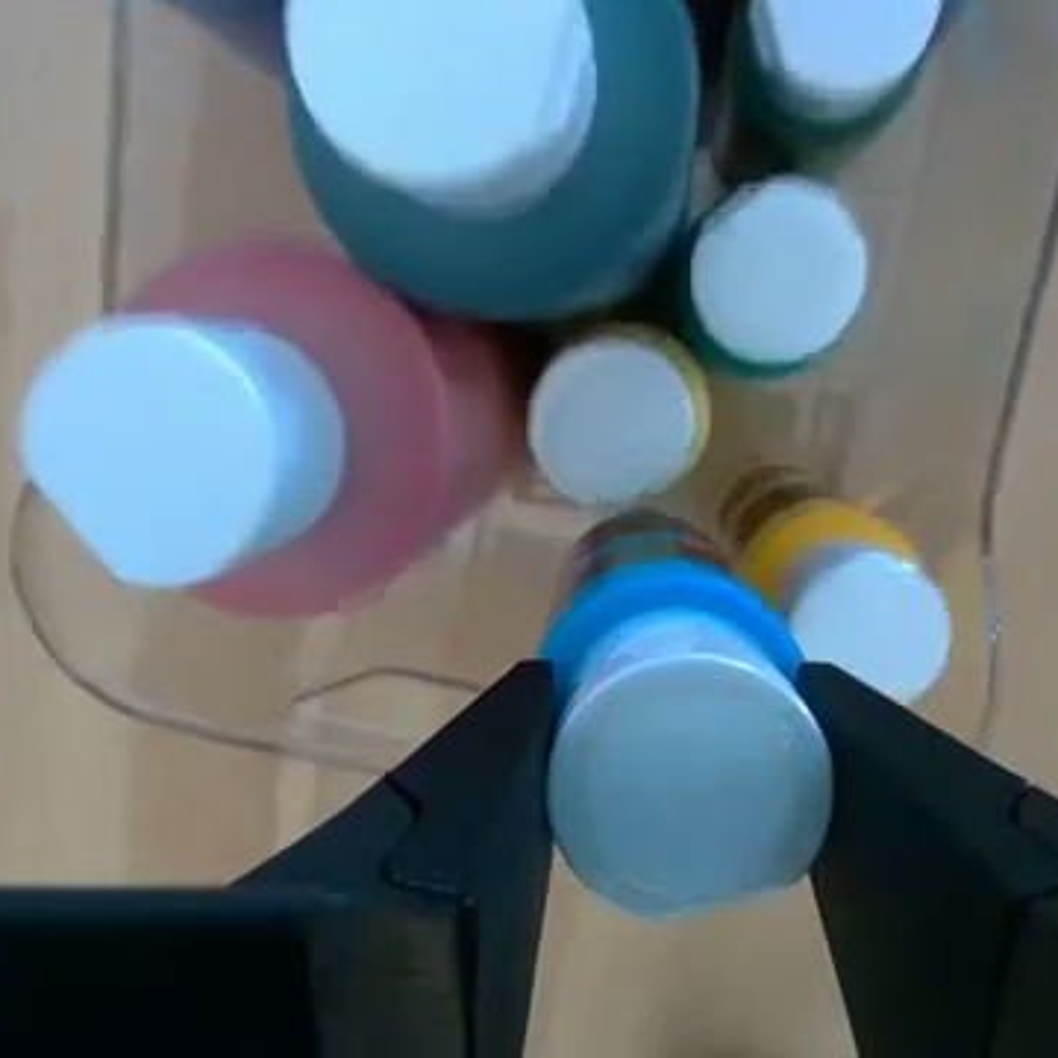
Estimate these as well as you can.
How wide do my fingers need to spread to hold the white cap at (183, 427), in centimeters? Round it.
3 centimeters.

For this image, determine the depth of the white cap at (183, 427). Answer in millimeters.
95 millimeters.

